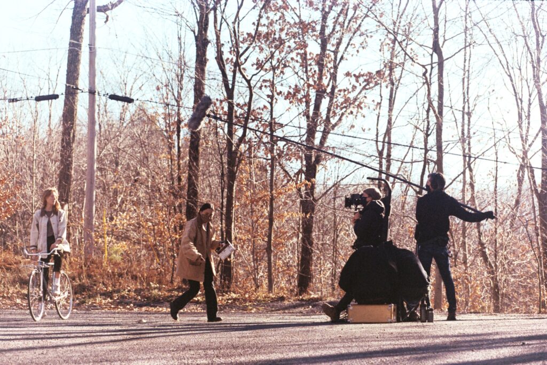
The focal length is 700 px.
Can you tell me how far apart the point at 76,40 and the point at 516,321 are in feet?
56.5

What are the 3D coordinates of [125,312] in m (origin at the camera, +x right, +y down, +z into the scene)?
(-3.11, 2.74, 14.81)

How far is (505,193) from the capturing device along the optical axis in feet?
117

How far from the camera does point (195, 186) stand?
2130 centimetres

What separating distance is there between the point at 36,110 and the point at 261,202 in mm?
17979

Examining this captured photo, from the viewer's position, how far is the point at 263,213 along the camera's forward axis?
23.5 m

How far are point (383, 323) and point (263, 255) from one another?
14.8 metres

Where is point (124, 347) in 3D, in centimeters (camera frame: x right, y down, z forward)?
(-155, 171, 732)

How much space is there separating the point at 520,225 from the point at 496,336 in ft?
81.1

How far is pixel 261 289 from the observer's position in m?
21.0

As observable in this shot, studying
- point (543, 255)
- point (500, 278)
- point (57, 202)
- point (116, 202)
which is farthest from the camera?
point (116, 202)

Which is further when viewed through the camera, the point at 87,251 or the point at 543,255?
the point at 543,255

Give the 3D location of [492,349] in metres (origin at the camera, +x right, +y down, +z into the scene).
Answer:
(2.19, 1.67, 7.03)

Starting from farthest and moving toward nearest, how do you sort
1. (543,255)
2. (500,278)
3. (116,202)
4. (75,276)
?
1. (116,202)
2. (500,278)
3. (543,255)
4. (75,276)

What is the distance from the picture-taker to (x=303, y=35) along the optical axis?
21922 mm

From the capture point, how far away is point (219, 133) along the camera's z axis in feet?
70.9

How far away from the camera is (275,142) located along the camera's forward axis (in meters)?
21.7

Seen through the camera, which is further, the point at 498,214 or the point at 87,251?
the point at 498,214

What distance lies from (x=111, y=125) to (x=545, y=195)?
93.7 ft

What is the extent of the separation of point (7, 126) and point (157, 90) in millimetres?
13958

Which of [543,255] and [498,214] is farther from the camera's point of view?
[498,214]

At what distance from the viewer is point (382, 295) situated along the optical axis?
10195 mm

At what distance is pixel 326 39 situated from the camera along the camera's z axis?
2361cm
